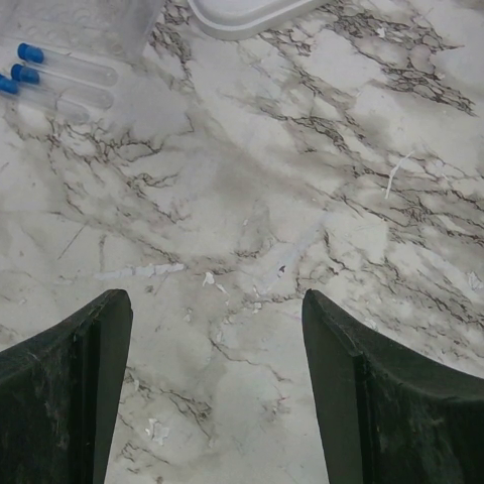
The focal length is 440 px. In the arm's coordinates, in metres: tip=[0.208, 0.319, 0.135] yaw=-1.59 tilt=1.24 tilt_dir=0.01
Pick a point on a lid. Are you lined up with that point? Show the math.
Lid: at (229, 24)
Where the gripper would land, going straight down: (243, 347)
Offset right in the image ≈ -0.005 m
Offset up in the image ≈ 0.236 m
Image right, in the arm's axes = (cos(yaw), sin(yaw)) = (cos(-1.59), sin(-1.59)) = (-0.019, -1.000)
Image up, in the arm's axes = (-sin(yaw), cos(yaw)) = (1.000, -0.019)
Move = offset right × image right + offset up × image up = -0.005 × (-0.019, -1.000) + 0.236 × (1.000, -0.019) = (0.236, 0.001) m
New position = tip + move = (0.208, 0.319) + (0.236, 0.001) = (0.444, 0.320) m
Distance to move = √(0.236² + 0.001²) = 0.236 m
Lined up (within 0.02 m)? 0.236 ≥ 0.02, so no
